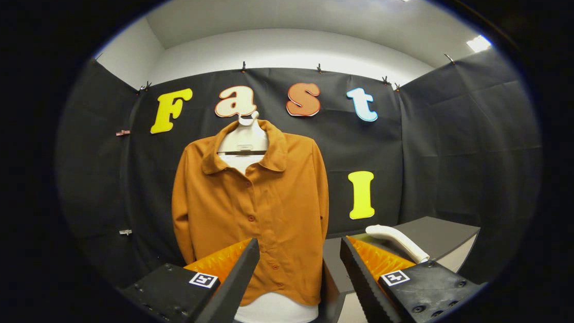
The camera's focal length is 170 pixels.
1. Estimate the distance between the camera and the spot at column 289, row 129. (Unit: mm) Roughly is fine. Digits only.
900
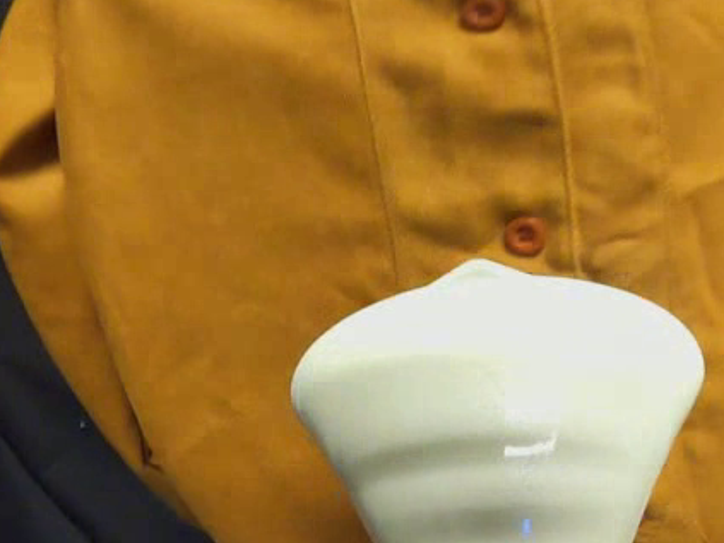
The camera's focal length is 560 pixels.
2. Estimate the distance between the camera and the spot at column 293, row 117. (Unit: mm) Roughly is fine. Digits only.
192
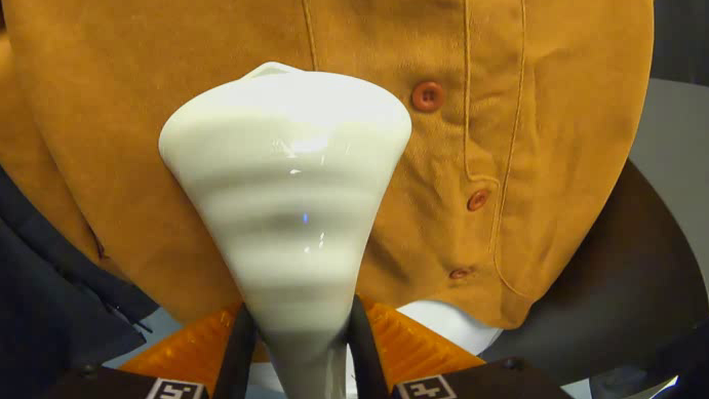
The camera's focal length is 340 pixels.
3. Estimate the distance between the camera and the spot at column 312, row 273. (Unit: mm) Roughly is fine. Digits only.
125
